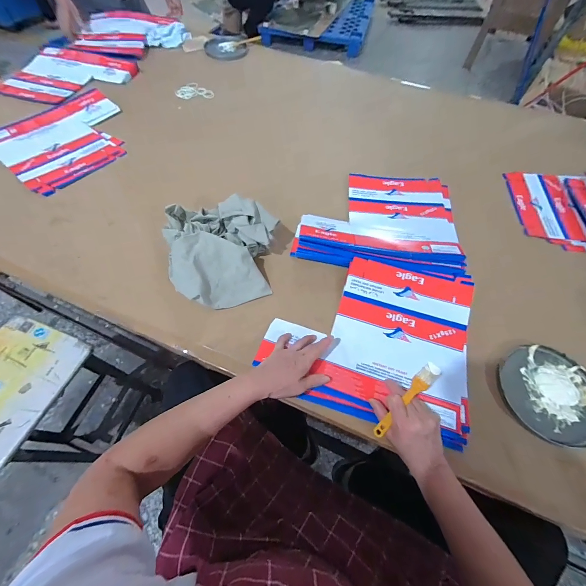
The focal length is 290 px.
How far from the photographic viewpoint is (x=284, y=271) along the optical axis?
0.64 metres

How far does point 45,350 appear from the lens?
67.2cm

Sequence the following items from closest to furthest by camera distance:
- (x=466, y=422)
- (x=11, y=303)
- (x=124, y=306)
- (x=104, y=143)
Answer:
1. (x=466, y=422)
2. (x=124, y=306)
3. (x=104, y=143)
4. (x=11, y=303)

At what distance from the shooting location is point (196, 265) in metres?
0.55

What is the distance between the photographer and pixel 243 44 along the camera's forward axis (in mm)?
1181

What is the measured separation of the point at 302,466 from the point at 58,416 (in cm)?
104.3

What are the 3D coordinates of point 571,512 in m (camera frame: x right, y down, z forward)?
(0.401, 0.316, 0.417)

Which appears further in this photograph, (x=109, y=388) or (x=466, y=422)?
(x=109, y=388)

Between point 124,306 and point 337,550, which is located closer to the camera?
point 337,550

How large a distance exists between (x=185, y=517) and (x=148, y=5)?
6.475 feet

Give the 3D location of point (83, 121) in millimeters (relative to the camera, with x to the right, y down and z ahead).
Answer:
(-623, -511, 861)

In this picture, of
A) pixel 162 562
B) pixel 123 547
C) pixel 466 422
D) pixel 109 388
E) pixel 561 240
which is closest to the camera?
pixel 123 547

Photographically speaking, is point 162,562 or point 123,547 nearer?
point 123,547

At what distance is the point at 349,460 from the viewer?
828 mm

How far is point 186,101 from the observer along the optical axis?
0.97m

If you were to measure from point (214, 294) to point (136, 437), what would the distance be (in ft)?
0.89

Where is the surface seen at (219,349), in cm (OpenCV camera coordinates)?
(-15.3, 11.6, 59.9)

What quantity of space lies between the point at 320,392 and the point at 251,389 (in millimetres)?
122

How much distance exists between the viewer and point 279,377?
452 mm

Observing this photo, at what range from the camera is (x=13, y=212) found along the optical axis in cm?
68.8

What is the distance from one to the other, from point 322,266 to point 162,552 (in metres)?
0.53

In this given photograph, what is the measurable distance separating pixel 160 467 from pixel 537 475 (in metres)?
0.54

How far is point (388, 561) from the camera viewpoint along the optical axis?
41.4 centimetres
